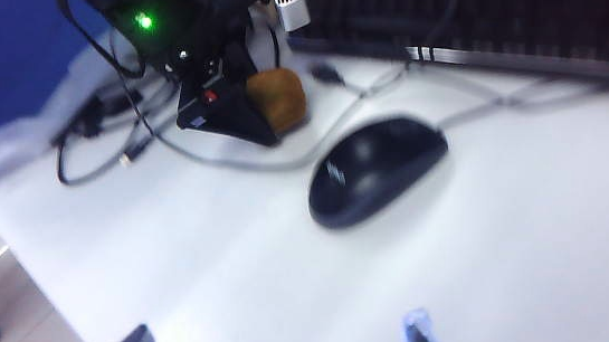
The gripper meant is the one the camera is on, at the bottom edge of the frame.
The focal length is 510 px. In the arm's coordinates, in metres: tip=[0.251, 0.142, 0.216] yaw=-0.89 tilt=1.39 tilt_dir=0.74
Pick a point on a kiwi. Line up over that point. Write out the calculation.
Kiwi: pixel (276, 96)
Where the gripper would land: below the image
Error right in the image ≈ -0.088 m
Error up in the image ≈ 0.276 m
Image right, in the arm's axes = (cos(yaw), sin(yaw)) = (cos(-0.89), sin(-0.89)) = (0.629, -0.777)
Image up, in the arm's axes = (-sin(yaw), cos(yaw)) = (0.777, 0.629)
Move = error right × image right + error up × image up = -0.088 × (0.629, -0.777) + 0.276 × (0.777, 0.629) = (0.159, 0.242) m
Target = tip + move = (0.251, 0.142) + (0.159, 0.242) = (0.410, 0.384) m
Distance to move = √(0.159² + 0.242²) = 0.290 m
Lined up before moving (within 0.02 m)? 0.290 ≥ 0.02, so no
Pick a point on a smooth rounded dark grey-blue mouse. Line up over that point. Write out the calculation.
Smooth rounded dark grey-blue mouse: pixel (379, 171)
Where the gripper would land: below the image
Error right in the image ≈ -0.011 m
Error up in the image ≈ 0.187 m
Image right, in the arm's axes = (cos(yaw), sin(yaw)) = (cos(-0.89), sin(-0.89)) = (0.629, -0.777)
Image up, in the arm's axes = (-sin(yaw), cos(yaw)) = (0.777, 0.629)
Move = error right × image right + error up × image up = -0.011 × (0.629, -0.777) + 0.187 × (0.777, 0.629) = (0.138, 0.126) m
Target = tip + move = (0.251, 0.142) + (0.138, 0.126) = (0.389, 0.268) m
Distance to move = √(0.138² + 0.126²) = 0.187 m
Lined up before moving (within 0.02 m)? 0.187 ≥ 0.02, so no
